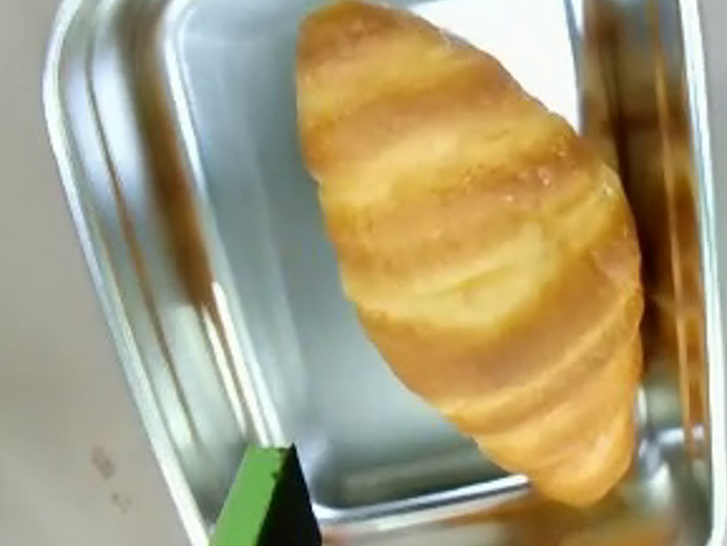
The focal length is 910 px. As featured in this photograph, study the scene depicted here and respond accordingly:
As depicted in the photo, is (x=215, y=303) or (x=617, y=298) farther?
(x=215, y=303)

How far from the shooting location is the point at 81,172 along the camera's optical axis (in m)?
0.175

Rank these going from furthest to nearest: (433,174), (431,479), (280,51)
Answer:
(431,479), (280,51), (433,174)

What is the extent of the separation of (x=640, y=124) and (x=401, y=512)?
131 mm

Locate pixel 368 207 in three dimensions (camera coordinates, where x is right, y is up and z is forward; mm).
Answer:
(1, 14, 190)

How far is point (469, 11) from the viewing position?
8.21 inches

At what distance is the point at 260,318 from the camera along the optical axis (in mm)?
238

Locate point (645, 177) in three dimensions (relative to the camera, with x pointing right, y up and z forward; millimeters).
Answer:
(64, 22, 201)

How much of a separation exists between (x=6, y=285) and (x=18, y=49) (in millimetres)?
66

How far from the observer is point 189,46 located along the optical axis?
8.15 inches

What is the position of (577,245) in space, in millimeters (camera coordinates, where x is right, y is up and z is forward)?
(46, 6, 192)

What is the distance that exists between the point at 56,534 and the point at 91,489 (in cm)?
2.4

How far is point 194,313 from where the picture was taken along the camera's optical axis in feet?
0.730

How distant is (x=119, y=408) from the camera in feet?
0.845

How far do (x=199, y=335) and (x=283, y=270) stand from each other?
2.8cm

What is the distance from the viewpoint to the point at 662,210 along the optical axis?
197 mm

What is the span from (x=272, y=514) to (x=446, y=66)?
10.2 cm

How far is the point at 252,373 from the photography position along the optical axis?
0.795 ft

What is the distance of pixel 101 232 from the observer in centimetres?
18.3

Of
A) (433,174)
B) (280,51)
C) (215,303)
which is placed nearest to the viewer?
(433,174)

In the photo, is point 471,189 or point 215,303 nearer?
point 471,189

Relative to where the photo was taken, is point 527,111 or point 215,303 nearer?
point 527,111

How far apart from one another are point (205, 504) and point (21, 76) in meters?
0.115
